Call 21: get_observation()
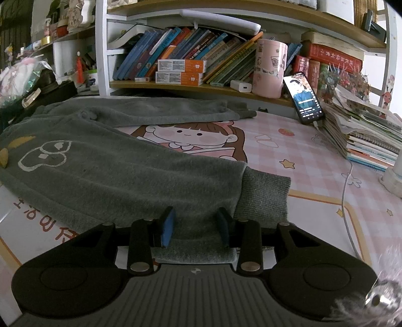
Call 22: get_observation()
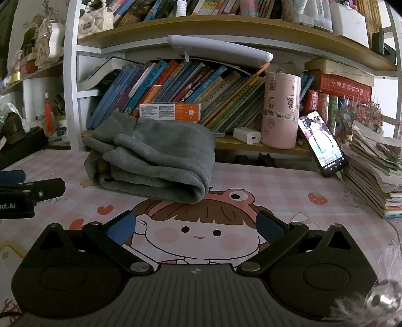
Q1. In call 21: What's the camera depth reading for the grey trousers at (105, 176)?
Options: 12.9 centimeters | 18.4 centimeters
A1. 18.4 centimeters

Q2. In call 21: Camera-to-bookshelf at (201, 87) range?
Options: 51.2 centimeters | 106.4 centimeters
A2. 51.2 centimeters

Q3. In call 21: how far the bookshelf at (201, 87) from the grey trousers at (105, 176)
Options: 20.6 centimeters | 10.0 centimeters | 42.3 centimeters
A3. 42.3 centimeters

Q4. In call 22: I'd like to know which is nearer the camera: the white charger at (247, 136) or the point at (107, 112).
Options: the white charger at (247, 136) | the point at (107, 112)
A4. the white charger at (247, 136)

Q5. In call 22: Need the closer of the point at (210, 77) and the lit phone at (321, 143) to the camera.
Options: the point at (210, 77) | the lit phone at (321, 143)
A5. the lit phone at (321, 143)

